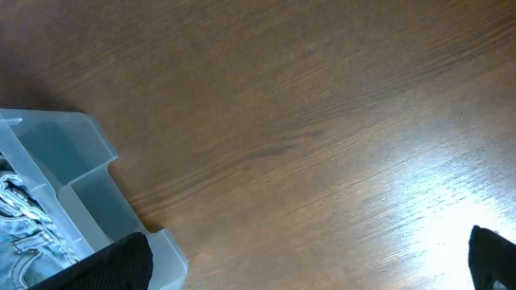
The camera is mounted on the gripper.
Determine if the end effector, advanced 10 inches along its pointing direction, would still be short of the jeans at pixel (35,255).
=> no
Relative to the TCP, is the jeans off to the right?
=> no
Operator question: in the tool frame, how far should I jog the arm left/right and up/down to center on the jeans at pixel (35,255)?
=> 9.5 inches to the left; 5.7 inches down
